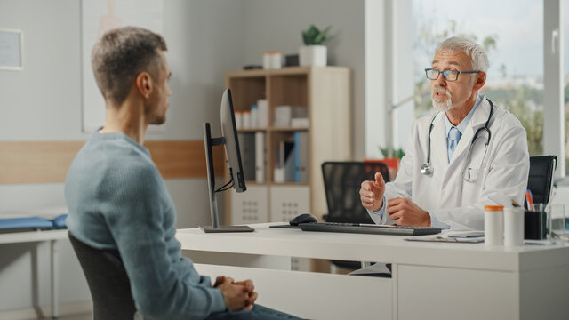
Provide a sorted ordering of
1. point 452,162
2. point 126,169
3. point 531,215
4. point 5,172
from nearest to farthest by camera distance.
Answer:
1. point 126,169
2. point 531,215
3. point 452,162
4. point 5,172

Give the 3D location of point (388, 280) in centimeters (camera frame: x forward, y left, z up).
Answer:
(217, -30, -35)

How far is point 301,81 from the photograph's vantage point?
5.75m

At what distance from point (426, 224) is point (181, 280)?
4.31ft

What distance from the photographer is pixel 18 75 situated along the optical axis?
4.98 meters

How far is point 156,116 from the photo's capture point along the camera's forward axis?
181 cm

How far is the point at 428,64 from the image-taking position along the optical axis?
566 centimetres

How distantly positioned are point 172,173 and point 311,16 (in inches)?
63.8

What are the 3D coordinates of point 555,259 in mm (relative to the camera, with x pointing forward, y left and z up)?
(2105, -764, -280)

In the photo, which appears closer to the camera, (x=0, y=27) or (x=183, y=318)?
(x=183, y=318)

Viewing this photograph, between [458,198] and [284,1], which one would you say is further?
[284,1]

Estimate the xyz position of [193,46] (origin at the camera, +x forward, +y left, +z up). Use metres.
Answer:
(5.81, 0.71, 0.88)

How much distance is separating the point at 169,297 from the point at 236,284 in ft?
0.84

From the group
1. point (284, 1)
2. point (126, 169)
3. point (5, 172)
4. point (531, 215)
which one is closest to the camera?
point (126, 169)

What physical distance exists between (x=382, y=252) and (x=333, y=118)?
11.1 ft

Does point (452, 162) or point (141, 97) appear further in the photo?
point (452, 162)

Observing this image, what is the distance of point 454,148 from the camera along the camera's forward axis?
10.1ft

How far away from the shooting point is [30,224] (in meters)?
4.59

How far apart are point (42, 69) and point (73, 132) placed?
18.8 inches

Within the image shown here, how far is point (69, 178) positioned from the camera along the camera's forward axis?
172 cm

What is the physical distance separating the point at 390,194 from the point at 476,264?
1187 mm

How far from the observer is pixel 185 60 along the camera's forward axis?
227 inches

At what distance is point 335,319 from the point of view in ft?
7.43
